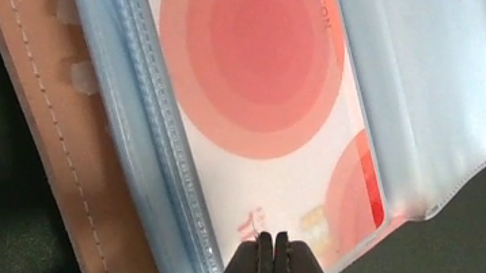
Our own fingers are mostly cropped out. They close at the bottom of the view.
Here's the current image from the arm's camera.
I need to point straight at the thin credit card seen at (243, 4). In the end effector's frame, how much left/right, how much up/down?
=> Aligning the claw with the thin credit card seen at (243, 4) in the gripper's frame takes 0.7 centimeters to the left and 3.7 centimeters up.
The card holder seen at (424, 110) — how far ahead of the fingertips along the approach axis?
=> The along-axis distance from the fingertips to the card holder seen at (424, 110) works out to 6.0 centimeters.
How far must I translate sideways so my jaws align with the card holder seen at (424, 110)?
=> The left-right offset of the card holder seen at (424, 110) with respect to the end effector is 4.2 centimeters to the right.
